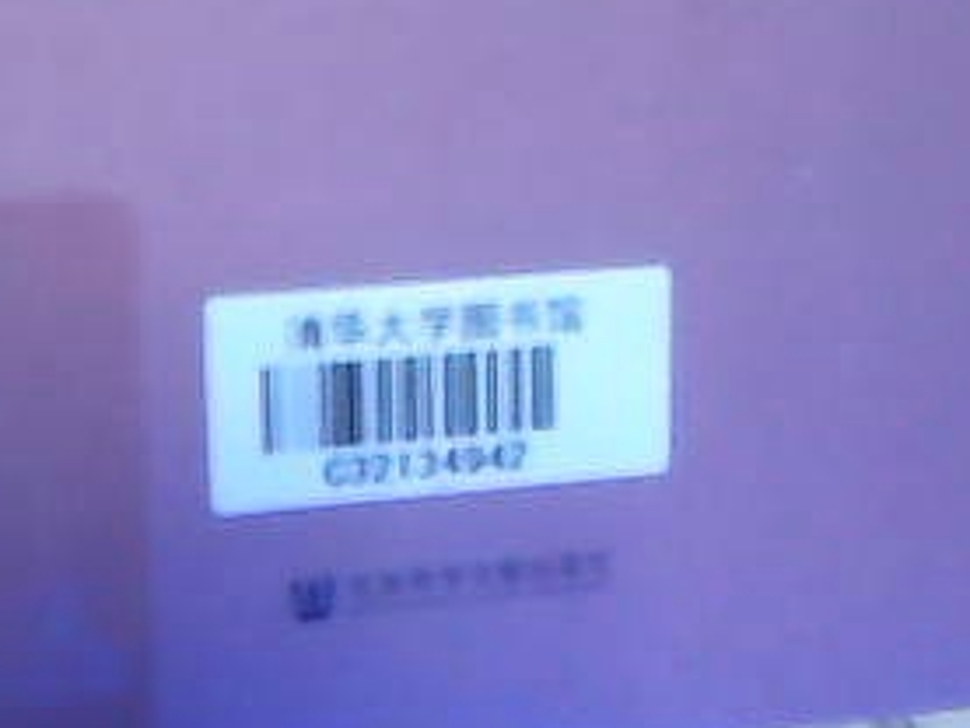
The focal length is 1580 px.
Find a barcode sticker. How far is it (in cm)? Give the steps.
Position in the image: (439, 393)
Edge pixels: (211, 406), (665, 374)
Size in pixels = √((665 - 211)² + (406 - 374)²) = 455 px
Real size ≈ 4.1 cm
Depth = focal length × real size / size in pixels = 1580 × 4.1 / 455 = 14.2 cm
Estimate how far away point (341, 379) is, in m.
0.133
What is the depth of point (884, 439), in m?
0.146
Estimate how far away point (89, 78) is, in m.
0.125
